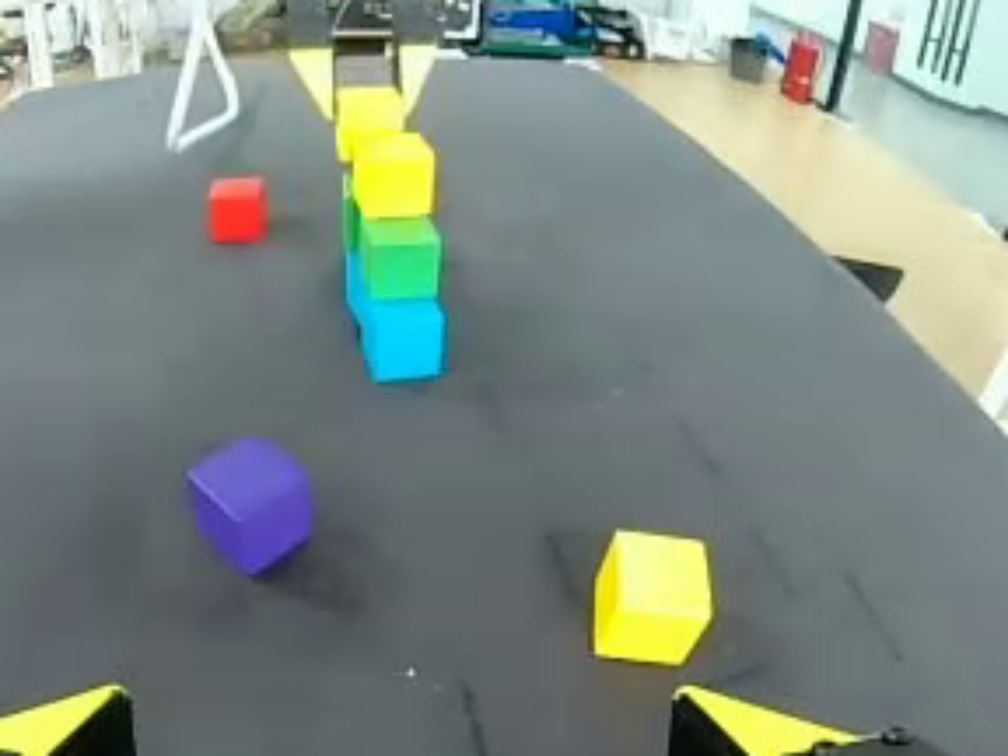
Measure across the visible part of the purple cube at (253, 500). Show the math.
Actual size ~ 4.1 cm
Opposite edges: (221, 452), (289, 554)
Apparent size = sqrt((289 - 221)**2 + (554 - 452)**2) = 123 px
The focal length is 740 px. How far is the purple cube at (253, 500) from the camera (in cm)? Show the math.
Depth = focal length * actual size / apparent size = 740 * 4.1 / 123 = 24.7 cm
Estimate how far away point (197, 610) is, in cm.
22.9
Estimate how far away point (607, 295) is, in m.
0.388
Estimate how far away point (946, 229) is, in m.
2.440
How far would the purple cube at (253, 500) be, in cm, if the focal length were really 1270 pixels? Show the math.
Depth = focal length * actual size / apparent size = 1270 * 4.1 / 123 = 42.3 cm
